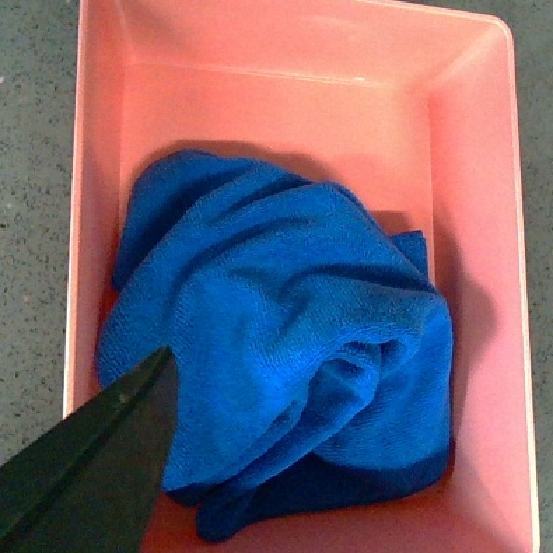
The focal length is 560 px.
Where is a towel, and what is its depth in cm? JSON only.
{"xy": [303, 318], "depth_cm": 31.4}
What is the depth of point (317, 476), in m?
0.362
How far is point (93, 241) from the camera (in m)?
0.291
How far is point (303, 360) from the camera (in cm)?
30.0
